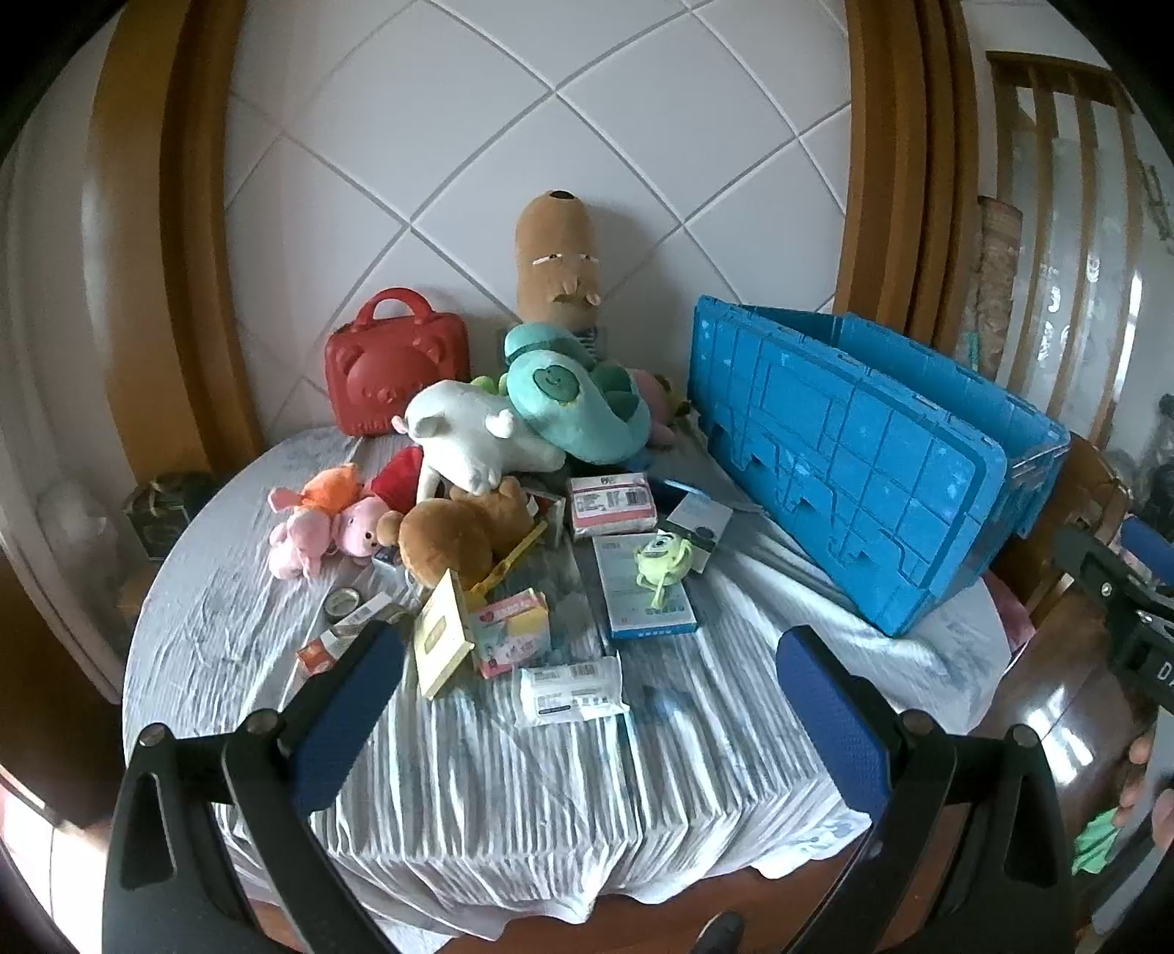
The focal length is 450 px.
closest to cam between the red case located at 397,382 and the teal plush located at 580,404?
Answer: The teal plush is closest.
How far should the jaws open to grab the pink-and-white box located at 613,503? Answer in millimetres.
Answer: Probably around 81 millimetres.
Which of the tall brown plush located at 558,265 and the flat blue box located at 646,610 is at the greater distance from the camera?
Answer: I think the tall brown plush.
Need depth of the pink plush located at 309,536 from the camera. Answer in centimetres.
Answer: Its depth is about 50.2 centimetres.
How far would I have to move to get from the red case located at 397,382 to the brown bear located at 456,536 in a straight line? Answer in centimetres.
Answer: Roughly 44.4 centimetres.
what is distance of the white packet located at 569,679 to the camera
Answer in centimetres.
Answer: Looks like 41.9 centimetres.
